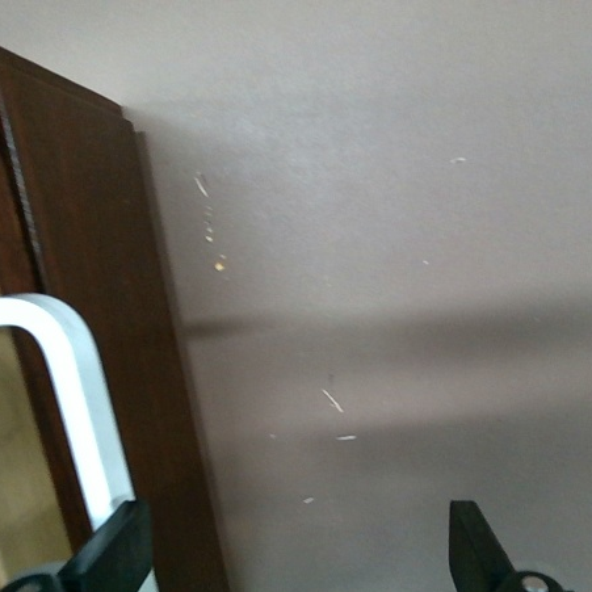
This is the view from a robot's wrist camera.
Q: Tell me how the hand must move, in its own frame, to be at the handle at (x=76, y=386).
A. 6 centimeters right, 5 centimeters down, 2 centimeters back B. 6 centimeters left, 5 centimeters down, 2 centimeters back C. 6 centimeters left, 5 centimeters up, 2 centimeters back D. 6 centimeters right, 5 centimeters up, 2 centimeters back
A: C. 6 centimeters left, 5 centimeters up, 2 centimeters back
